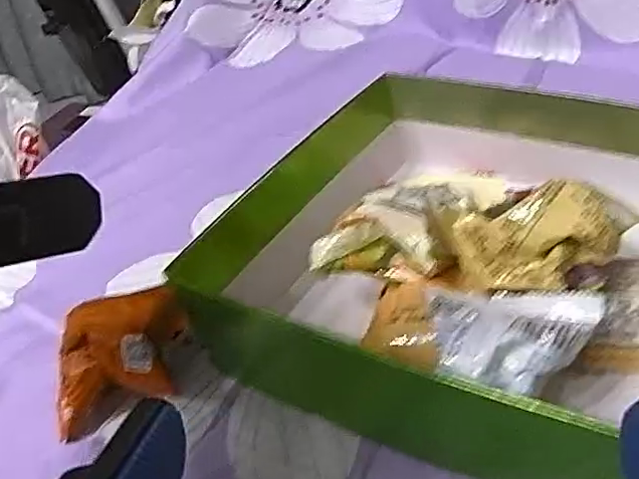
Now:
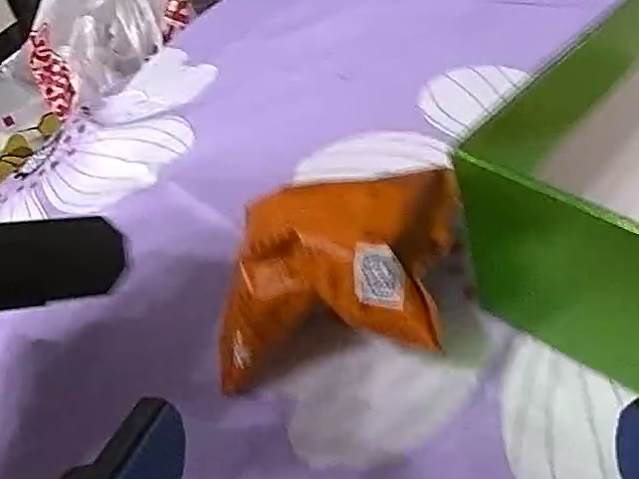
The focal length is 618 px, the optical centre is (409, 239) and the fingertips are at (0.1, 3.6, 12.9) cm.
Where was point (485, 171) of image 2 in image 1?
[183, 287]
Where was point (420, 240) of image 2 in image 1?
[165, 330]
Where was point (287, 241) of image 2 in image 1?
[84, 337]
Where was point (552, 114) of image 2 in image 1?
[254, 230]
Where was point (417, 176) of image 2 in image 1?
[158, 289]
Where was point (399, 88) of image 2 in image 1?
[179, 218]
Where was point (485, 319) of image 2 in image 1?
[221, 377]
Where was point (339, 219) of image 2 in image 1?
[113, 320]
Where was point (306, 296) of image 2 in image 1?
[97, 371]
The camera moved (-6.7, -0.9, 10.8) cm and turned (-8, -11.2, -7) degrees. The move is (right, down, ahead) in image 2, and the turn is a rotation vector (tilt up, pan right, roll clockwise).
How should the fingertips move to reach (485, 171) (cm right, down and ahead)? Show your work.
In image 1: (183, 287)
Lens distortion: too large to triangulate
Estimated depth ≈ 16.0 cm
Right of the camera = (x - centre x) × depth / focal length = (485 - 409) × 16.0 / 618 = 2.0 cm
Down from the camera = (y - centre y) × depth / focal length = (171 - 239) × 16.0 / 618 = -1.8 cm
From the fingertips = (right, down, depth) - fingertips = (2.0, -1.8, 16.0) - (0.1, 3.6, 12.9) = (1.9, -5.4, 3.1) cm
Is that point where the fingertips would close? no
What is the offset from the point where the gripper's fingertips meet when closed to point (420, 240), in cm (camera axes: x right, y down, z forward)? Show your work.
In image 1: (165, 330)
Lens distortion: too large to triangulate
Estimated depth ≈ 19.4 cm
Right of the camera = (x - centre x) × depth / focal length = (420 - 409) × 19.4 / 618 = 0.3 cm
Down from the camera = (y - centre y) × depth / focal length = (240 - 239) × 19.4 / 618 = 0.0 cm
From the fingertips = (right, down, depth) - fingertips = (0.3, 0.0, 19.4) - (0.1, 3.6, 12.9) = (0.2, -3.6, 6.5) cm
Is that point where the fingertips would close? no
